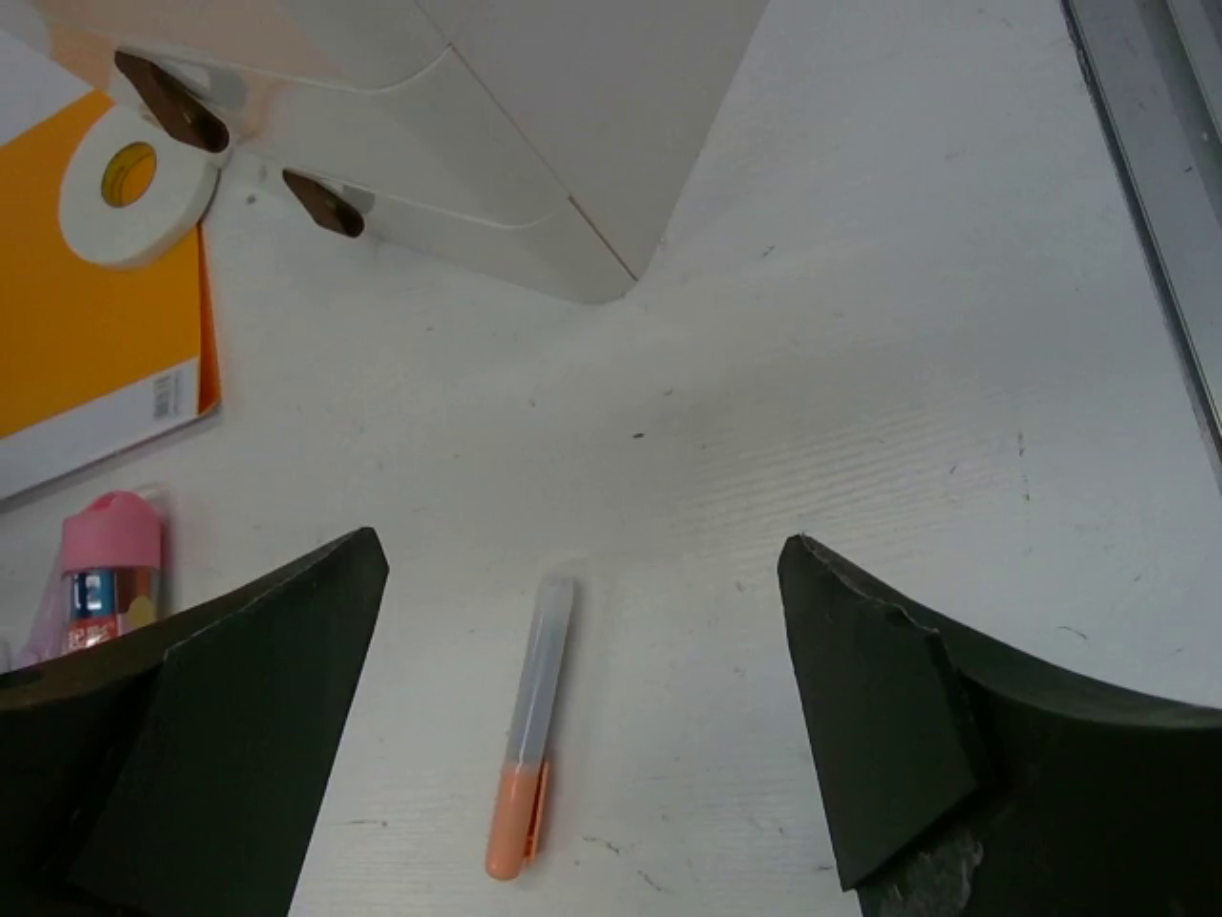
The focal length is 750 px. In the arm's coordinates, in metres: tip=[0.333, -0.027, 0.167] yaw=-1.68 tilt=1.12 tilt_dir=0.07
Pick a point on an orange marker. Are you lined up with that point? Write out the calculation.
Orange marker: at (529, 736)
Where the gripper would land, going straight down: (731, 589)
Gap right in the picture ≈ -0.079 m
Gap up in the picture ≈ -0.057 m
Picture right, in the arm's axes = (cos(yaw), sin(yaw)) = (cos(-1.68), sin(-1.68)) = (-0.109, -0.994)
Picture up, in the arm's axes = (-sin(yaw), cos(yaw)) = (0.994, -0.109)
Move = gap right × picture right + gap up × picture up = -0.079 × (-0.109, -0.994) + (-0.057) × (0.994, -0.109) = (-0.048, 0.085) m
Goal = tip + move = (0.333, -0.027) + (-0.048, 0.085) = (0.285, 0.058) m
Distance to move = √((-0.048)² + 0.085²) = 0.098 m
Lined up (within 0.02 m)? 0.098 ≥ 0.02, so no
